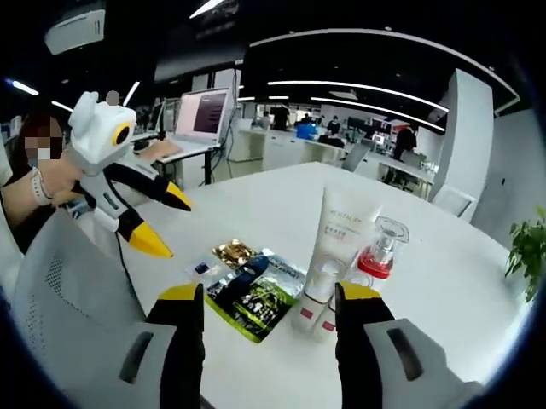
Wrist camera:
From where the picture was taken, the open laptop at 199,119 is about 68.1 cm away.
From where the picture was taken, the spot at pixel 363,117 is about 409.0 cm away.
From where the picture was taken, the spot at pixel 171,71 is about 57.9 cm away.
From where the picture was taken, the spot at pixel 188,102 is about 70.4 cm away.
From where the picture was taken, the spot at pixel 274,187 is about 67.8 cm away.
